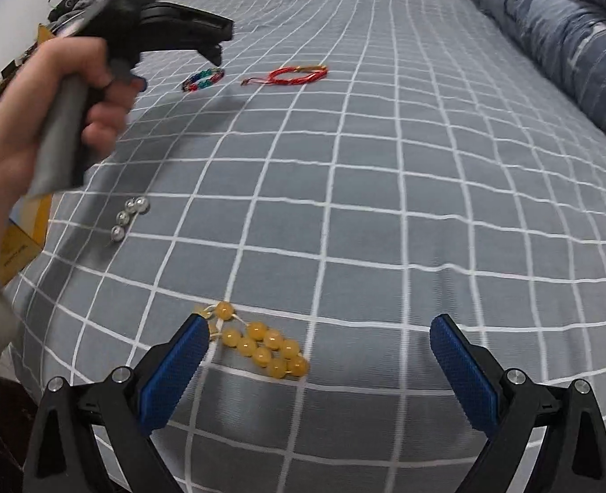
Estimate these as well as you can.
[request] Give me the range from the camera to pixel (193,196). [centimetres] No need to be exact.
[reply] 19 cm.
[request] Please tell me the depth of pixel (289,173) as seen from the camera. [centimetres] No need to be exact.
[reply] 19 cm.
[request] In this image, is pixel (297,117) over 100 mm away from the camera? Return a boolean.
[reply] True
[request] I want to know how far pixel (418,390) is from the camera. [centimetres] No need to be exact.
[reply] 11 cm.
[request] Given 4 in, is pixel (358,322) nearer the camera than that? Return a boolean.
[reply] False
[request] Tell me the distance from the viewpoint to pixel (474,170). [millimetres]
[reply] 181 mm.
